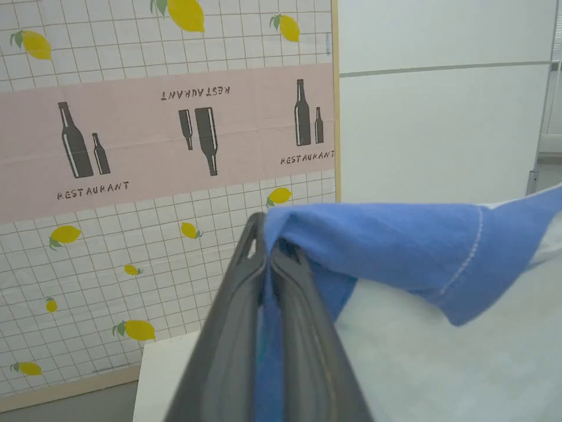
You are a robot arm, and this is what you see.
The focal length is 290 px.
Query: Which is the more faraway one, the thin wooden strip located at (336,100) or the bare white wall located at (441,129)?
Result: bare white wall
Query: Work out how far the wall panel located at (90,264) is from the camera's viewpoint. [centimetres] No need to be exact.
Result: 75
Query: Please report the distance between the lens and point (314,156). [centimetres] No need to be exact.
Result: 86
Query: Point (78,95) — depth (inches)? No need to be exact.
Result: 24
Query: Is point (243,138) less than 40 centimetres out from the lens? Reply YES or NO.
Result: NO.
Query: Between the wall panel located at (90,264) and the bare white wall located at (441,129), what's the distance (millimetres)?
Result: 1347
